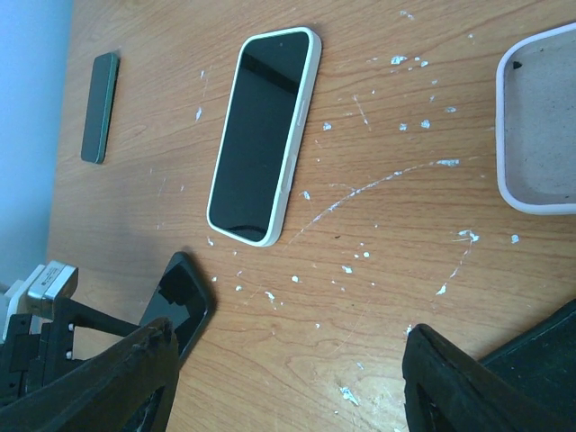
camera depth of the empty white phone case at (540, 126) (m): 0.148
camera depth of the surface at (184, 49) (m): 0.354
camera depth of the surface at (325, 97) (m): 0.230
